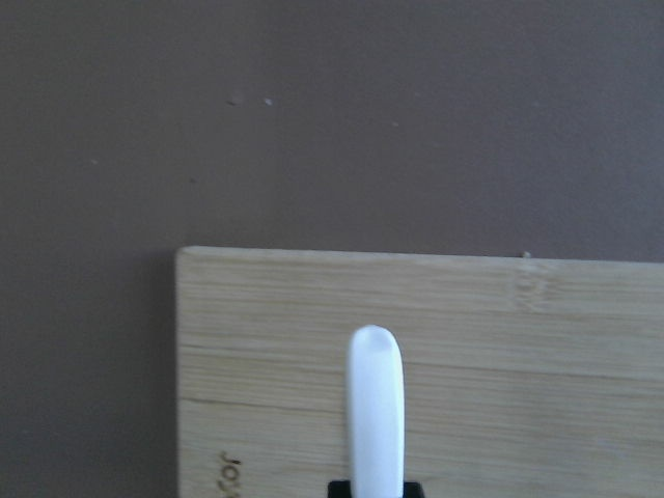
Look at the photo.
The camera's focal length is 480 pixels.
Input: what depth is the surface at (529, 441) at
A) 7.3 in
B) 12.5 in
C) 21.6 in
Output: A
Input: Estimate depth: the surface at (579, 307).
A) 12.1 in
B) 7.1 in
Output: B
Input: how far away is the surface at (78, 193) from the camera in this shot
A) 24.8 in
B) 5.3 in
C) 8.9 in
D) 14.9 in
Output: C
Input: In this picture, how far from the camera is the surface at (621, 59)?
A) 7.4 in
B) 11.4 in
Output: A
